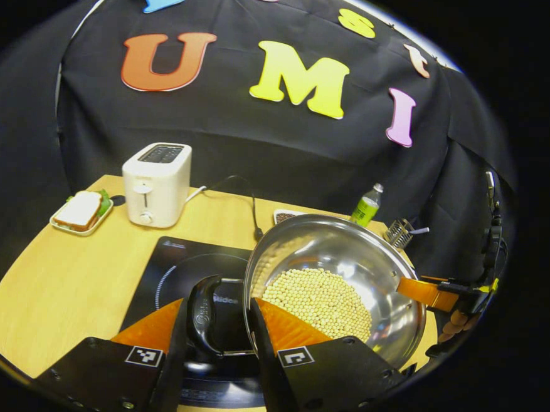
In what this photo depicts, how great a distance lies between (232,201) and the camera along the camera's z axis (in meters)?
0.59

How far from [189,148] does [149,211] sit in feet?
0.75

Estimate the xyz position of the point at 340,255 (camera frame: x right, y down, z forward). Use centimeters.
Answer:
(10.2, 8.1, 28.2)

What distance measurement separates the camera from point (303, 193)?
0.79m

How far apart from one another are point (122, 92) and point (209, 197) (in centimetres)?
50.8

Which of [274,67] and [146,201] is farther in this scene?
[274,67]

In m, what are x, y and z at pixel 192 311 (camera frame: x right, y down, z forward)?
(-0.051, 0.081, 0.108)

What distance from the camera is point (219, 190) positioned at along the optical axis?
2.215 feet

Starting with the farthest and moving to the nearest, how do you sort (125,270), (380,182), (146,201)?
(380,182) > (146,201) > (125,270)

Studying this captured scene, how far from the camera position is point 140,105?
0.46 m

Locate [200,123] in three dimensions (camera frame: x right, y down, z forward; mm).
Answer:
(-222, -305, 560)

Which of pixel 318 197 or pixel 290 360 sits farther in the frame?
pixel 318 197

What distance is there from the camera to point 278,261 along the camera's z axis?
237mm

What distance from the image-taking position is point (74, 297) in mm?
164

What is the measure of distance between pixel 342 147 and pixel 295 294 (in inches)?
25.94

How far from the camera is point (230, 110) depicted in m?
0.57

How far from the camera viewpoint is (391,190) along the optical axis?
0.80 m

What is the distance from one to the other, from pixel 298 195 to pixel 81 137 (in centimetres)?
87.1

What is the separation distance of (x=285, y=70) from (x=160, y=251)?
2.326 feet

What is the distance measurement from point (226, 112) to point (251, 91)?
0.390 ft

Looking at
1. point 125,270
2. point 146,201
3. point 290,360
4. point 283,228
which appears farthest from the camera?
point 146,201

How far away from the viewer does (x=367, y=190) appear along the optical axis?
0.80m

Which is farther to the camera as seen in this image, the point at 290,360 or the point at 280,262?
the point at 280,262
